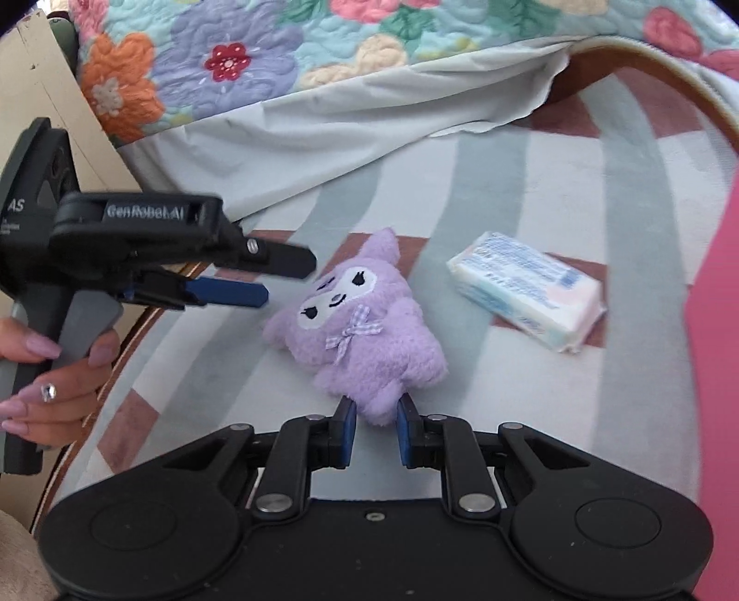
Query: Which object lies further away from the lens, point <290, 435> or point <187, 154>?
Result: point <187, 154>
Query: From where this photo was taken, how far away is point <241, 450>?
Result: 7.9 centimeters
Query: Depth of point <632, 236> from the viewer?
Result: 19.2 centimeters
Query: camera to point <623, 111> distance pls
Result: 19.1 centimeters
